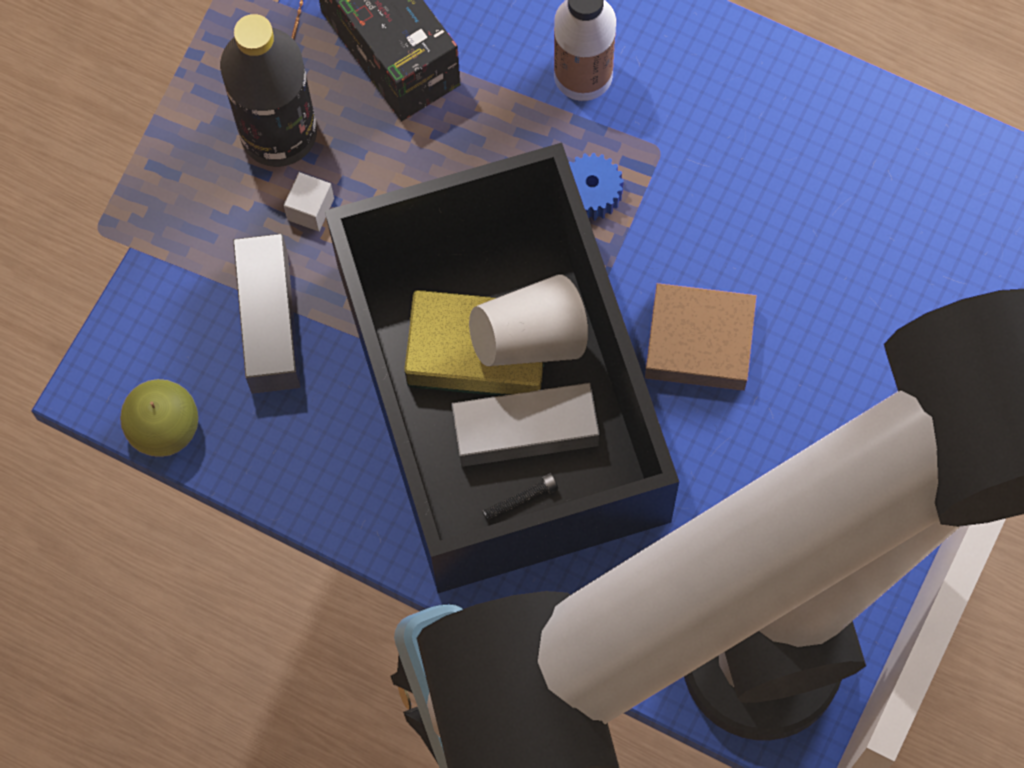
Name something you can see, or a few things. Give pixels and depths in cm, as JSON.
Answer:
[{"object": "cup", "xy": [531, 325], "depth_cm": 185.8}, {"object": "box", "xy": [700, 337], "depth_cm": 193.6}]

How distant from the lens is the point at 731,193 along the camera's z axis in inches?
79.01

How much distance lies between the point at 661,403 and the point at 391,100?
35.4 centimetres

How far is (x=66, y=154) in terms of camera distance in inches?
116.85

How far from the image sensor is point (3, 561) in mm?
2798

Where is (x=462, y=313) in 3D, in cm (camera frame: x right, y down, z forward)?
(-4.1, -5.8, 193.0)

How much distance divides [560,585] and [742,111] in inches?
17.80

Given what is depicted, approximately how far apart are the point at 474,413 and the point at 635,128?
1.004 feet

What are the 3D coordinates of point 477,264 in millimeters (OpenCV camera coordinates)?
(-29, -102, 1985)

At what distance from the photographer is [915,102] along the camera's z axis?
203.2cm

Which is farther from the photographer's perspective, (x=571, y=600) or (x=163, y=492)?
(x=163, y=492)

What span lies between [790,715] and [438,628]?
0.548 m

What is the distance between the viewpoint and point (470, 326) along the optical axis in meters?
1.890

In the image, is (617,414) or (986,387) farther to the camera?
(617,414)

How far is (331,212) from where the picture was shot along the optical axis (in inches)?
73.83

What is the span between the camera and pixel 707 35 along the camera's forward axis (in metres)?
2.056

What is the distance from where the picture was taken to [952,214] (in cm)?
199.8

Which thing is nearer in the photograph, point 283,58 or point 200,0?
point 283,58
